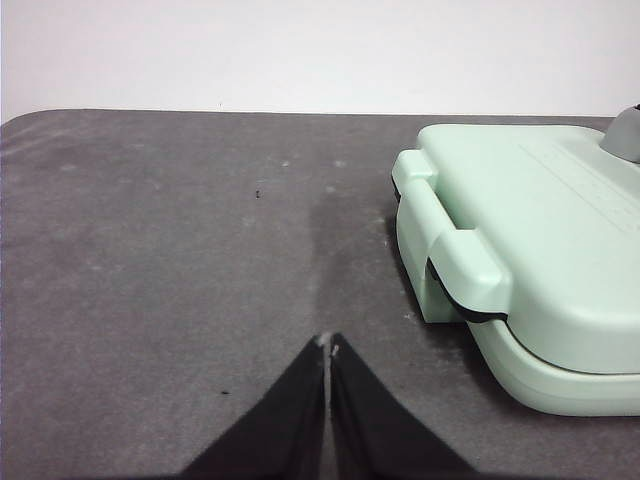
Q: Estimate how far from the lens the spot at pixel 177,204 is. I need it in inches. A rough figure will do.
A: 17 inches from the camera.
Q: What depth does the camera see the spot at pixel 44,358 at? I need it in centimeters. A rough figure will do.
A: Looks like 27 centimeters.
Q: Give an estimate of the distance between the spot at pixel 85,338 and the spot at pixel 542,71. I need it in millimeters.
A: Somewhere around 705 millimeters.
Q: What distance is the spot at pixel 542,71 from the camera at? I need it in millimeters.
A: Estimated at 695 millimeters.
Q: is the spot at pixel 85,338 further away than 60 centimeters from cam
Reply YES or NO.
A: NO.
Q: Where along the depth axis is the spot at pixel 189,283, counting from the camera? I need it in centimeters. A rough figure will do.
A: I'd say 34 centimeters.
